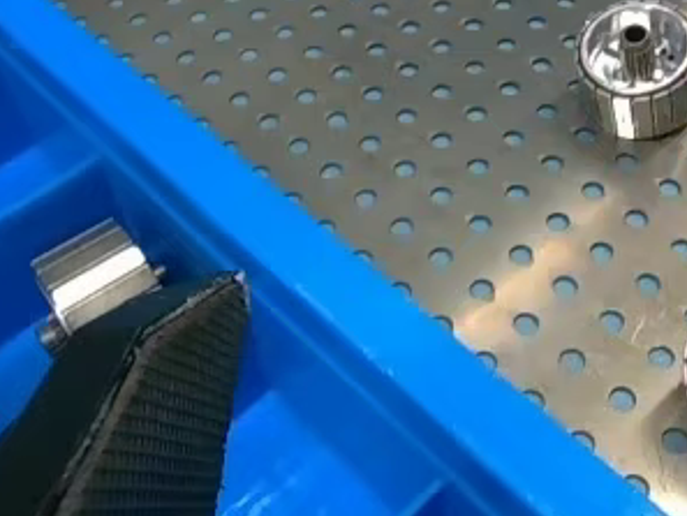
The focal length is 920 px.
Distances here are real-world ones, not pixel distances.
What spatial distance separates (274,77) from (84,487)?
0.250 meters

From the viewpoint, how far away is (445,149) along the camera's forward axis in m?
0.275

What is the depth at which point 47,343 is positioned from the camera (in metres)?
0.222

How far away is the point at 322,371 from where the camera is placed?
185 millimetres

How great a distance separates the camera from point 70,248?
0.702 feet

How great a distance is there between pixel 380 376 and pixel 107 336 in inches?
3.23

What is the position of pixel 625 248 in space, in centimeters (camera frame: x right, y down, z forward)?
(7.7, -0.2, 24.2)

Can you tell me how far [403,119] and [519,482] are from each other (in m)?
0.166

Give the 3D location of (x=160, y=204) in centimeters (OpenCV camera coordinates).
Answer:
(-4.0, -1.2, 20.9)

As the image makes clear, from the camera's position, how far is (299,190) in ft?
0.895

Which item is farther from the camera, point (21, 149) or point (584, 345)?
point (21, 149)

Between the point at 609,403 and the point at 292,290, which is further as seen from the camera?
the point at 609,403

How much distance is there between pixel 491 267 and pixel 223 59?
5.02 inches

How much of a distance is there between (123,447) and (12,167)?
0.755 feet

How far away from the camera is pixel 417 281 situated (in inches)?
9.69

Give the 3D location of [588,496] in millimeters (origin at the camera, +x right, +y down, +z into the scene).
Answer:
(37, 36, 138)

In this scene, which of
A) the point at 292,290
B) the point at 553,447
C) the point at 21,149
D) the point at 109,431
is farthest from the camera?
the point at 21,149

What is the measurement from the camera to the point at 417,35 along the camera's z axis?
30.9 centimetres

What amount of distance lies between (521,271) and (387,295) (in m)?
0.085

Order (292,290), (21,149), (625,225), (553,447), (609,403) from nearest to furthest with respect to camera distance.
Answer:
1. (553,447)
2. (292,290)
3. (609,403)
4. (625,225)
5. (21,149)

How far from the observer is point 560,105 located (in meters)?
0.279

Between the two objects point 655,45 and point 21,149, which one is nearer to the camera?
point 655,45

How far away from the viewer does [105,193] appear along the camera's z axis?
9.23 inches
